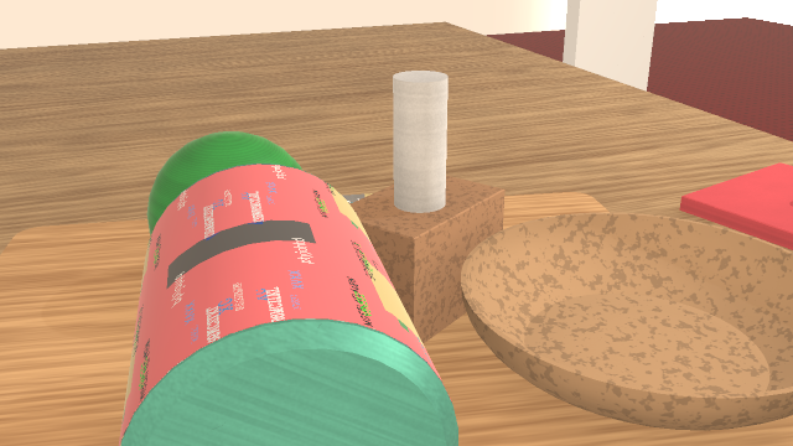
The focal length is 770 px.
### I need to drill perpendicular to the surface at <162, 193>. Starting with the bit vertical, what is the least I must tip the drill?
about 62°

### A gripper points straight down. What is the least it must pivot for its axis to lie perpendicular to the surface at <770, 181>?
about 0°

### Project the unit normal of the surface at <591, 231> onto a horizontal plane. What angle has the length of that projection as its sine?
about 69°

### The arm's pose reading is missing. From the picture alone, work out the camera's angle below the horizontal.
about 23°

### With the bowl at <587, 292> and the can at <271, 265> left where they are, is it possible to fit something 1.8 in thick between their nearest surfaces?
no

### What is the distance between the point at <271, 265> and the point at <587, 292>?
about 6.5 in

